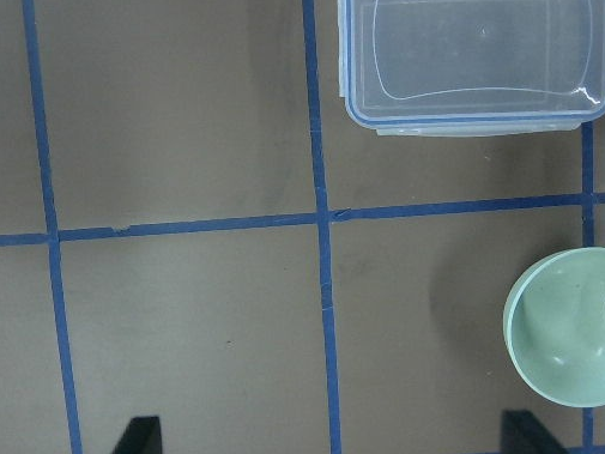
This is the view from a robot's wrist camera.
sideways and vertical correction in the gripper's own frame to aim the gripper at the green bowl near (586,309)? Right by 26.0 cm / down by 5.7 cm
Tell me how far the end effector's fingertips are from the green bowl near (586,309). About 43.4 cm
